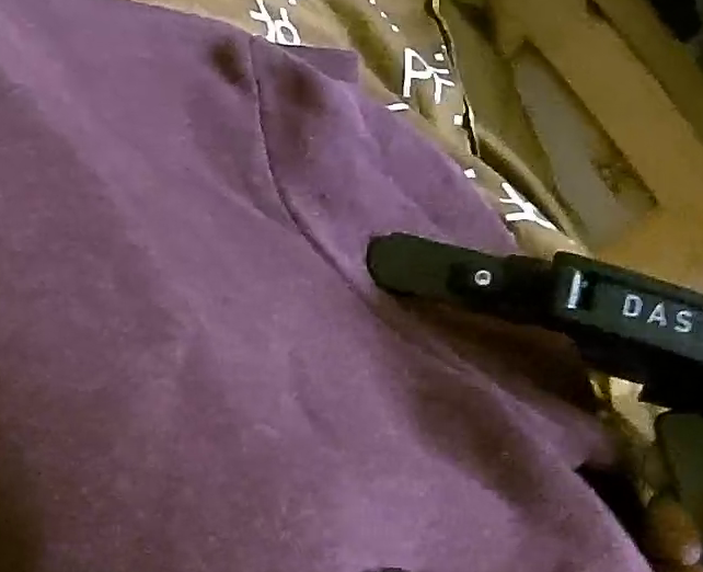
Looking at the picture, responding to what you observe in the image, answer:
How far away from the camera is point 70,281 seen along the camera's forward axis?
6.11 inches

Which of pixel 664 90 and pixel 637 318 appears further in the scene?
pixel 664 90

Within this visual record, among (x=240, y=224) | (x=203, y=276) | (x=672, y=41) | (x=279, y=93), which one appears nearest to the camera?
(x=203, y=276)

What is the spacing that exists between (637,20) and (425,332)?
393 mm

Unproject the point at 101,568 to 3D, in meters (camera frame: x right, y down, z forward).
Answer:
(-0.042, 0.048, 0.128)

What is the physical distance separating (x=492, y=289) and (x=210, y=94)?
101 millimetres

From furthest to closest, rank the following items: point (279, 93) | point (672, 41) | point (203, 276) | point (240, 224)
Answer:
point (672, 41) → point (279, 93) → point (240, 224) → point (203, 276)

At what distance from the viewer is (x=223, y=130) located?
0.238 meters

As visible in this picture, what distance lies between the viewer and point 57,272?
6.08 inches

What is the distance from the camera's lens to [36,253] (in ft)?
0.506

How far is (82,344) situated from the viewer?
0.149 metres

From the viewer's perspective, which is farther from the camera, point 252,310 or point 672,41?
point 672,41

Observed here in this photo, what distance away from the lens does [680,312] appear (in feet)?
0.715

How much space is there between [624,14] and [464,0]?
12.0 cm

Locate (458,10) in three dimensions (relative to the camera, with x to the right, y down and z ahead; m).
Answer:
(0.070, -0.168, 0.475)

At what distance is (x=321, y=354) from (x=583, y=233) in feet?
1.318

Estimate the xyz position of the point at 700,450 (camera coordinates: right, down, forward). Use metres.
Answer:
(0.123, 0.052, 0.260)

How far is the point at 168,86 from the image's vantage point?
23.2 cm

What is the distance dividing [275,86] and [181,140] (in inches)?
1.72

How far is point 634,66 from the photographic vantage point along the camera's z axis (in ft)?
1.708

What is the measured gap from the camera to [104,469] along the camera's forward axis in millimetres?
138

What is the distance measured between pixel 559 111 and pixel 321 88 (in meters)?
0.343
